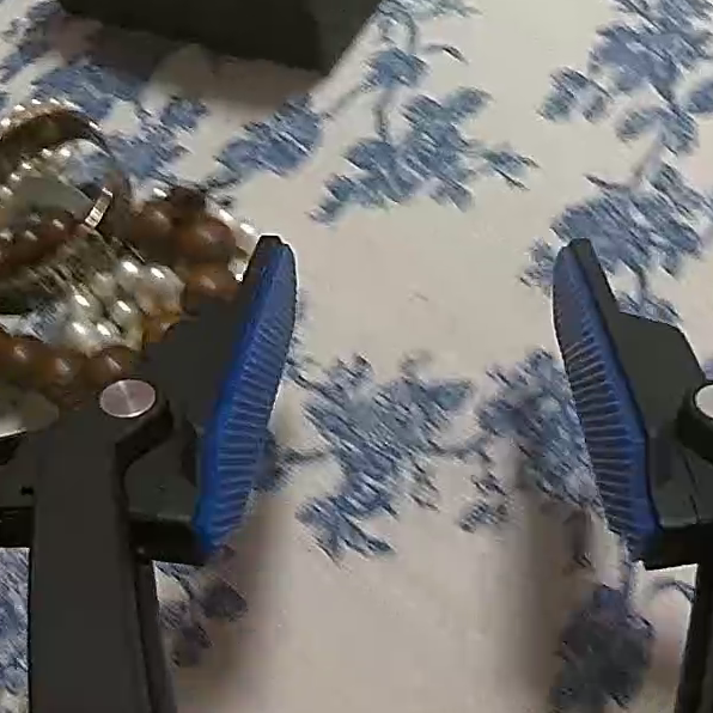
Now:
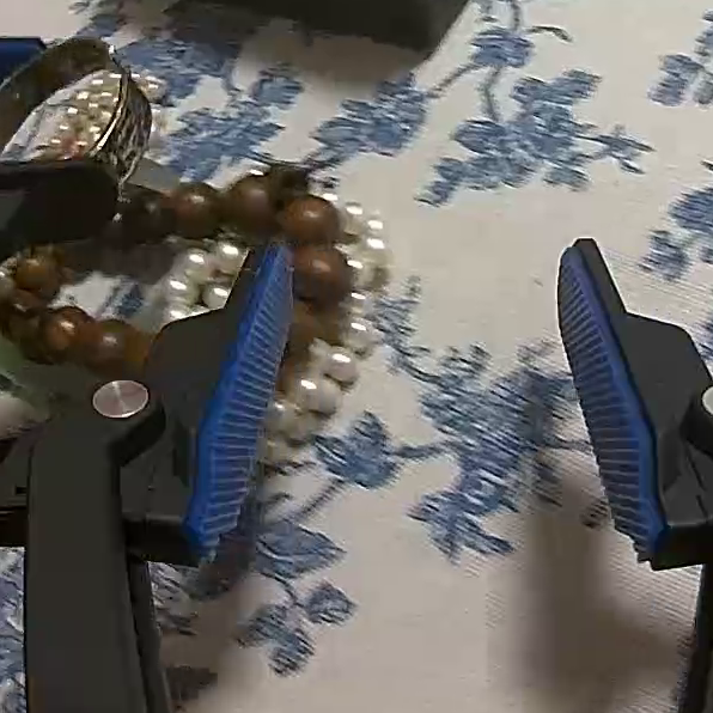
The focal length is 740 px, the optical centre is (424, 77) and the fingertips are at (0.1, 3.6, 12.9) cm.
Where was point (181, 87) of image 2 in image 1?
[96, 112]
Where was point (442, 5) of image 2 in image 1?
[341, 27]
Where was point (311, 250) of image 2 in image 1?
[203, 269]
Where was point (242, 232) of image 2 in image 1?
[145, 251]
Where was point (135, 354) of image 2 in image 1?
[46, 368]
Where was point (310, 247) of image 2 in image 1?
[203, 265]
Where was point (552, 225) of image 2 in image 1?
[437, 240]
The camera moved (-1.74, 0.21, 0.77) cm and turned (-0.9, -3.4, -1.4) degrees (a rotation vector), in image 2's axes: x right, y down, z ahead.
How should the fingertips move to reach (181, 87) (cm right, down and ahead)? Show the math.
In image 1: (96, 112)
Lens distortion: too large to triangulate
Depth by eye ≈ 22.3 cm
Right of the camera ≈ -7.6 cm
Down from the camera ≈ 0.3 cm
Offset = (right, down, depth) - fingertips = (-7.6, 0.3, 22.3) - (0.1, 3.6, 12.9) = (-7.7, -3.3, 9.4) cm
Would the fingertips close on that exact spot? no
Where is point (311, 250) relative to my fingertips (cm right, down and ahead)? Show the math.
In image 1: (203, 269)
Lens distortion: too large to triangulate
Depth by eye ≈ 14.3 cm
Right of the camera = (x - centre x) · depth / focal length = (311 - 424) · 14.3 / 740 = -2.2 cm
Down from the camera = (y - centre y) · depth / focal length = (250 - 77) · 14.3 / 740 = 3.3 cm
Offset = (right, down, depth) - fingertips = (-2.2, 3.3, 14.3) - (0.1, 3.6, 12.9) = (-2.3, -0.3, 1.4) cm
Would the fingertips close on that exact spot? maybe
